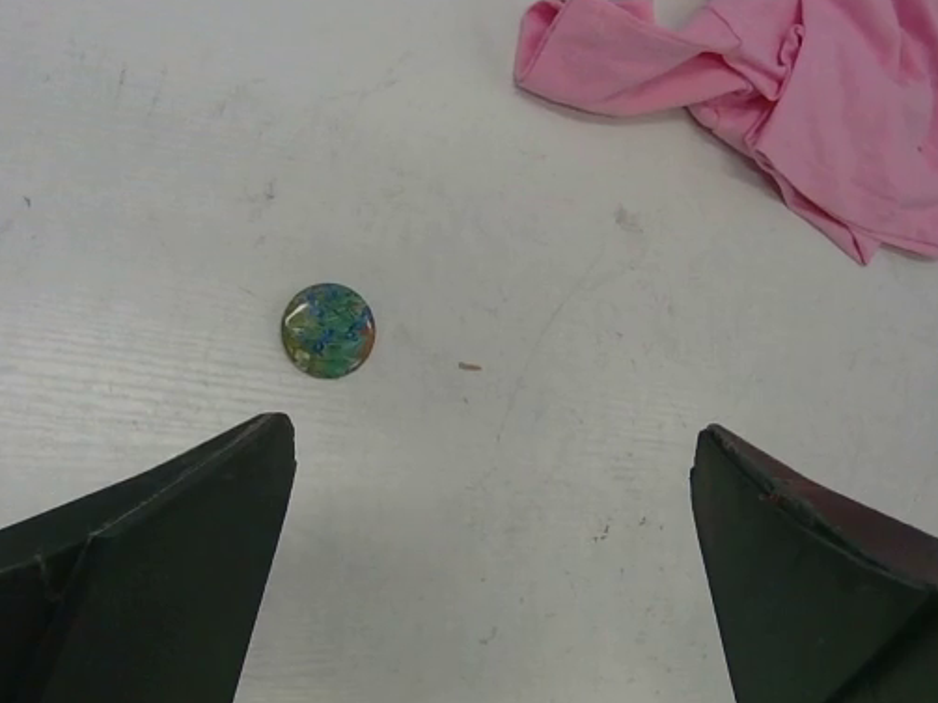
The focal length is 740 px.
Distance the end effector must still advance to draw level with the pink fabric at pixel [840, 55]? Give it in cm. 33.4
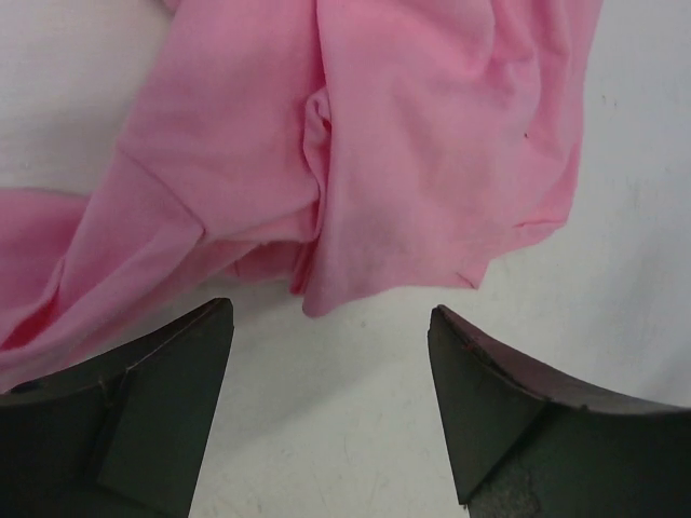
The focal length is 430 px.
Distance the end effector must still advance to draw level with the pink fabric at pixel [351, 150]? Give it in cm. 3.6
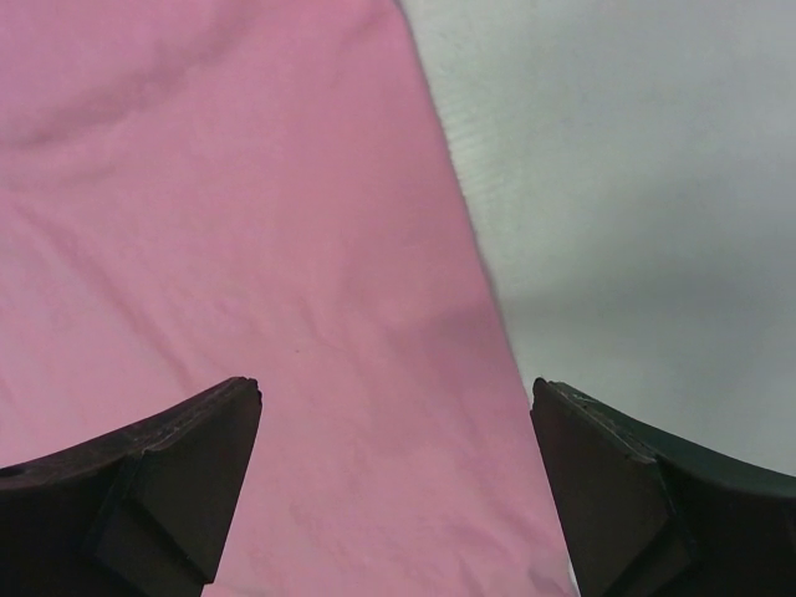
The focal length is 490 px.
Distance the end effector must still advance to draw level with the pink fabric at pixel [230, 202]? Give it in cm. 11.6
